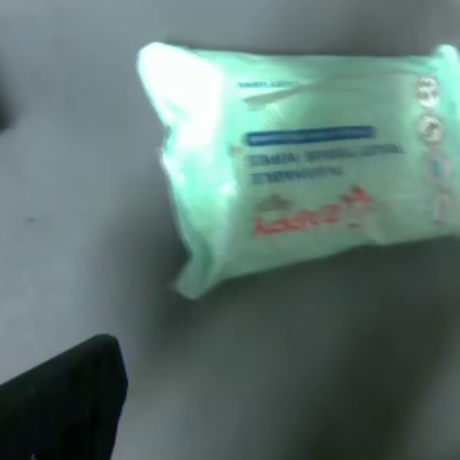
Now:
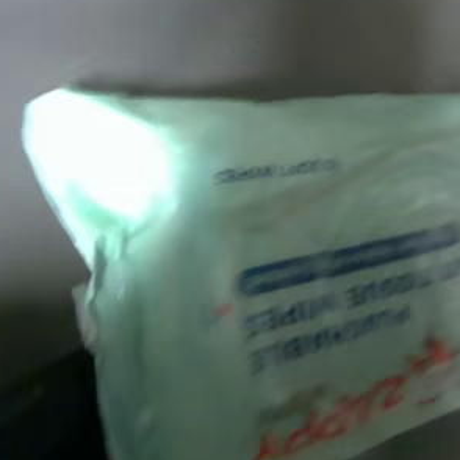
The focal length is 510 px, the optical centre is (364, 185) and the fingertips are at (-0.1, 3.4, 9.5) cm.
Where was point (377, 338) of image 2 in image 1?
[322, 181]
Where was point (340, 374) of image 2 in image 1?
[301, 196]
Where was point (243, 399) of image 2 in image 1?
[247, 196]
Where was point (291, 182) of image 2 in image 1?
[273, 90]
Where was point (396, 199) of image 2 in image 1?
[335, 107]
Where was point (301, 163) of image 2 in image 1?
[278, 82]
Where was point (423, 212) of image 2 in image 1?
[351, 116]
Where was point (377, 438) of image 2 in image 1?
[324, 239]
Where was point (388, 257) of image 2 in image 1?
[330, 137]
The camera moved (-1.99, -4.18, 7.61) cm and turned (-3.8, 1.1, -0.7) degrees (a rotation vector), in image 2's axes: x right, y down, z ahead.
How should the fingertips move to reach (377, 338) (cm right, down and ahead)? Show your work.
Same point in image 1: (322, 181)
Lens distortion: small
With the camera's turn undone = (322, 181) rotated by (3.8, -1.1, 0.7) degrees = (312, 146)
Parallax in y = 146 − 338 = -192 px
Pixels from centre = 146 − 185 = -39 px
Depth = (focal length × move down − pixels from centre × move ahead) ÷ parallax = (510 × (-4.18) − (-39) × 7.61) ÷ (-192) = (-2131.8 − (-296.79)) ÷ (-192) = -1835.01 ÷ (-192) = 9.6 cm
Right of the camera = (x − centre x) × depth ÷ focal length = (377 − 364) × 9.6 ÷ 510 = 0.2 cm
Down from the camera = (y − centre y) × depth ÷ focal length = (338 − 185) × 9.6 ÷ 510 = 2.9 cm
Offset = (right, down, depth) − fingertips = (0.2, 2.9, 9.6) − (-0.1, 3.4, 9.5) = (0.3, -0.5, 0.1) cm
Is that point where the fingertips would close? yes
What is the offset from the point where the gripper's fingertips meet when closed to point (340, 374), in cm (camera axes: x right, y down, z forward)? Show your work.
Same point in image 1: (301, 196)
Lens distortion: small
With the camera's turn undone = (301, 196) rotated by (3.8, -1.1, 0.7) degrees = (291, 161)
Parallax in y = 161 − 374 = -213 px
Pixels from centre = 161 − 185 = -24 px
Depth = (focal length × move down − pixels from centre × move ahead) ÷ parallax = (510 × (-4.18) − (-24) × 7.61) ÷ (-213) = (-2131.8 − (-182.64)) ÷ (-213) = -1949.16 ÷ (-213) = 9.2 cm
Right of the camera = (x − centre x) × depth ÷ focal length = (340 − 364) × 9.2 ÷ 510 = -0.4 cm
Down from the camera = (y − centre y) × depth ÷ focal length = (374 − 185) × 9.2 ÷ 510 = 3.4 cm
Offset = (right, down, depth) − fingertips = (-0.4, 3.4, 9.2) − (-0.1, 3.4, 9.5) = (-0.3, 0.0, -0.3) cm
Is that point where the fingertips would close? yes
